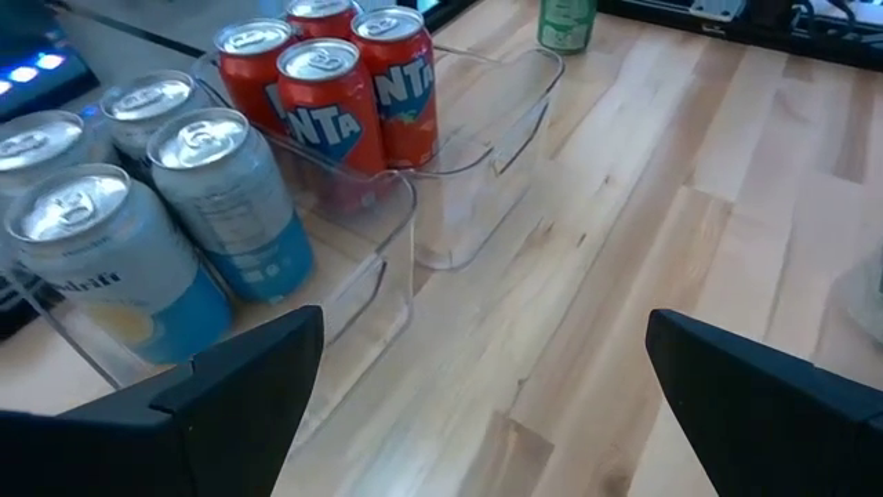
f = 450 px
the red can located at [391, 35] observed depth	32.4 centimeters
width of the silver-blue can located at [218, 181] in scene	6.4 centimeters
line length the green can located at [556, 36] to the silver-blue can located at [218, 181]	45.3 centimeters
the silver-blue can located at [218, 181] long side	13.2 centimeters
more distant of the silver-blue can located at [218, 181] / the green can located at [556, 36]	the green can
